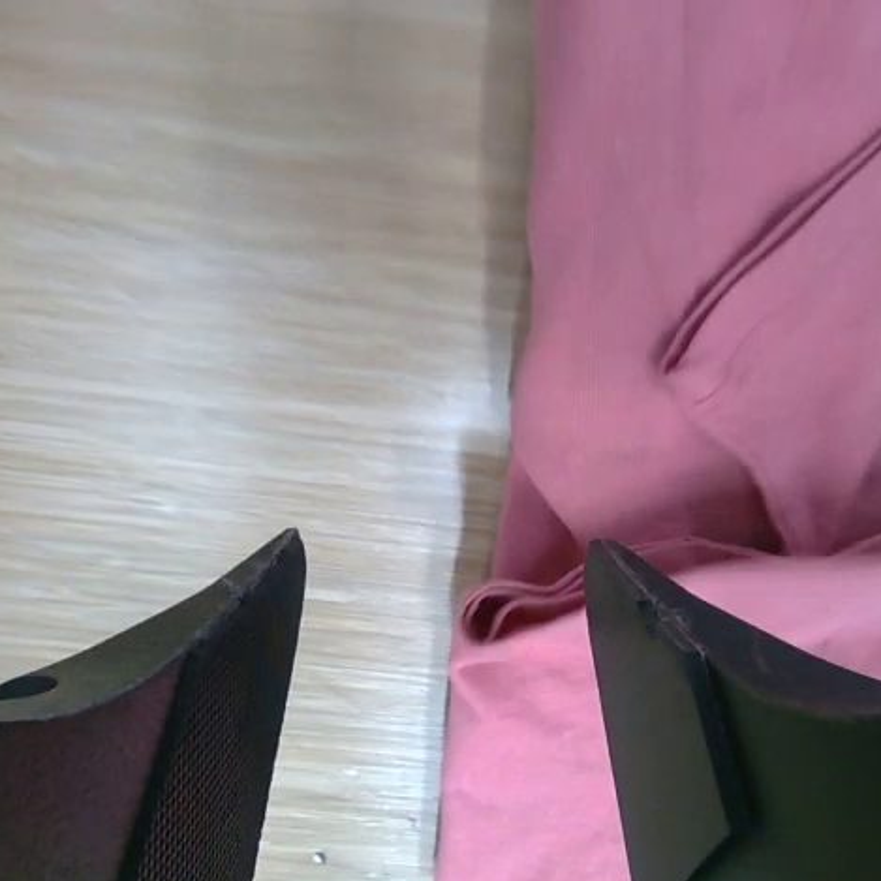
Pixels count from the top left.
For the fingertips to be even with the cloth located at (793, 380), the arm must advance 7.0 cm.
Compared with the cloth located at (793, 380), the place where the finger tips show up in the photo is lower.
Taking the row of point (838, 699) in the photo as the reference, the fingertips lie above it.
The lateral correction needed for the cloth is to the right.
